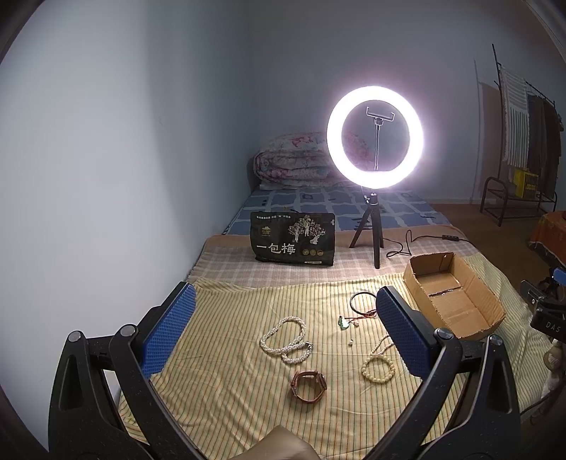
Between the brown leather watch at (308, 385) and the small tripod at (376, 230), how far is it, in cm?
43.4
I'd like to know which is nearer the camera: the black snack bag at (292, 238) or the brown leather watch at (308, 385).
brown leather watch
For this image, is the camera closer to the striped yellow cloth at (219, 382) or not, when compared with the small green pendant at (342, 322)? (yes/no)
Yes.
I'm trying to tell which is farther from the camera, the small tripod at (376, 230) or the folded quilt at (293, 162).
folded quilt
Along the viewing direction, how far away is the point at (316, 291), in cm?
50.6
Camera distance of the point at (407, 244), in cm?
64.2
